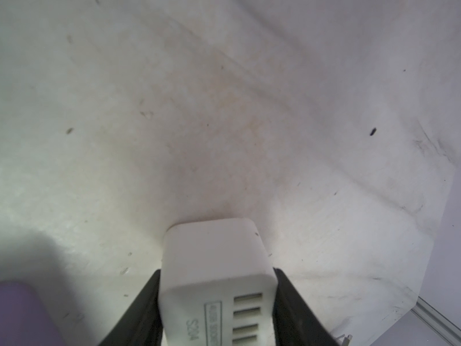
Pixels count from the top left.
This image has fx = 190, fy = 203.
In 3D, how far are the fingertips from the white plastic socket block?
Approximately 0.025 m.

